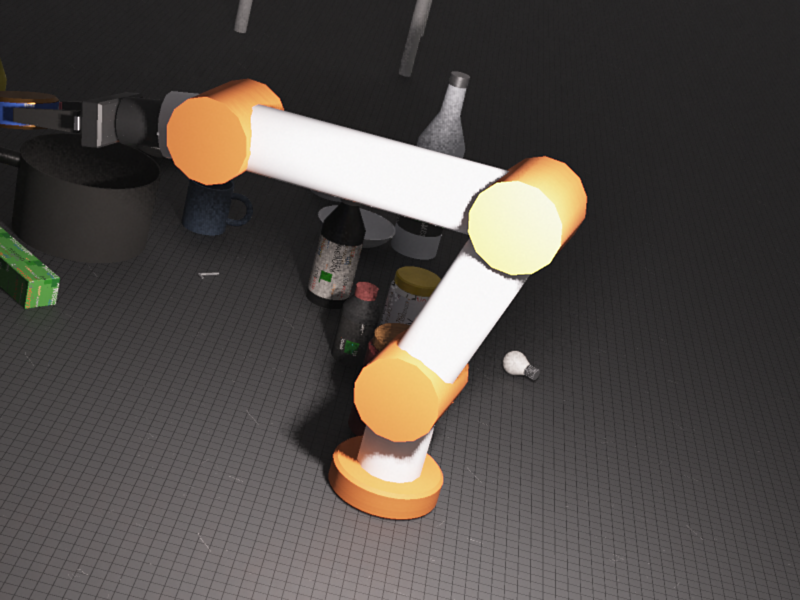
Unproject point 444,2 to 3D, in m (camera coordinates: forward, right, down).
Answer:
(4.062, 0.121, -0.811)

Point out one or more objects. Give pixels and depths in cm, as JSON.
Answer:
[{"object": "bulb", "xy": [519, 365], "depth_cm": 208.1}]

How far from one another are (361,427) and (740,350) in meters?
0.82

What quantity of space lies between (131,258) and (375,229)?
1.493ft

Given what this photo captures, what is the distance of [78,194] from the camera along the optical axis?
2043 millimetres

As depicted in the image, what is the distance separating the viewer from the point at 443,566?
1633 mm

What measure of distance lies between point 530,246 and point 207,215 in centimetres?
85.5

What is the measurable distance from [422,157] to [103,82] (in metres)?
1.36

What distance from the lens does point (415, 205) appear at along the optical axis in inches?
62.50

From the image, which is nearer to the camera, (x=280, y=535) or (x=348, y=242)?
(x=280, y=535)

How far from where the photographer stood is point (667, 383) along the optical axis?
7.224 feet

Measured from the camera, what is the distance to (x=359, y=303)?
1.98 meters

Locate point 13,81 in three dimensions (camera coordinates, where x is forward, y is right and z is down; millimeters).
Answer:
(2679, -695, -393)

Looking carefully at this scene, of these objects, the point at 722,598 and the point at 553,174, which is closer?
the point at 553,174

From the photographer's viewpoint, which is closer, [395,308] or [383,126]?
[395,308]

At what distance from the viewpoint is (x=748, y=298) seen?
102.33 inches

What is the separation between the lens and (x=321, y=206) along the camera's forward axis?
8.199ft

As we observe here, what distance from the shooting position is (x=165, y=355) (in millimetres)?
1907
